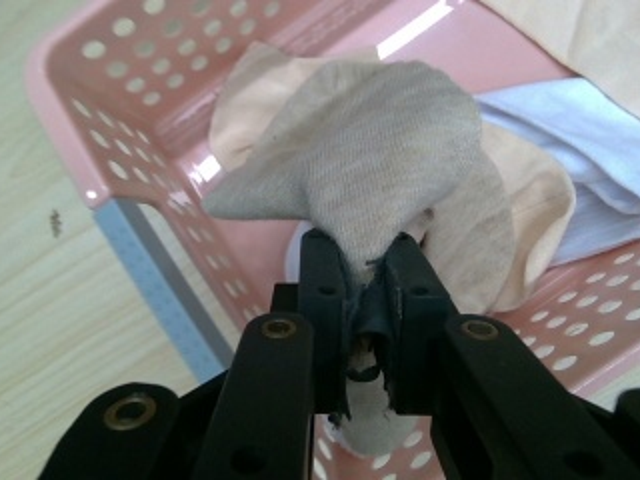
Q: Estimate depth: the spot at <249, 199>. [centimeters] Format: JSON
A: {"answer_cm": 13.7}
Q: Estimate depth: the spot at <175, 81>. [centimeters] Format: JSON
A: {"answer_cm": 21.8}
Q: Estimate depth: the spot at <571, 371>. [centimeters] Format: JSON
A: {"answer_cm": 14.4}
Q: Estimate depth: the spot at <43, 47>. [centimeters] Format: JSON
A: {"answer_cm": 15.9}
Q: Estimate depth: the spot at <401, 429>. [centimeters] Format: JSON
A: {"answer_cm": 10.4}
